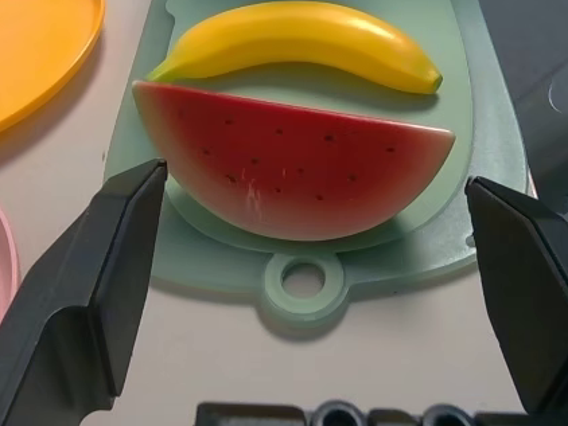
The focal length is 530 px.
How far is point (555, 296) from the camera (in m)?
0.09
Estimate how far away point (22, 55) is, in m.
0.37
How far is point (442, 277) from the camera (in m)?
0.23
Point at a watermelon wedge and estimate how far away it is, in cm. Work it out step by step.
Position in the image: (286, 171)
Endpoints: (157, 150), (420, 193)
Apparent span = sqrt((420 - 157)**2 + (193 - 150)**2) = 266 px
Physical span ~ 11.2 cm
Depth = focal length * physical span / apparent span = 530 * 11.2 / 266 = 22.3 cm
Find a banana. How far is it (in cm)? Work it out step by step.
Position in the image: (330, 35)
Endpoints: (181, 39), (422, 50)
Apparent span = sqrt((422 - 181)**2 + (50 - 39)**2) = 241 px
Physical span ~ 13.7 cm
Depth = focal length * physical span / apparent span = 530 * 13.7 / 241 = 30.1 cm
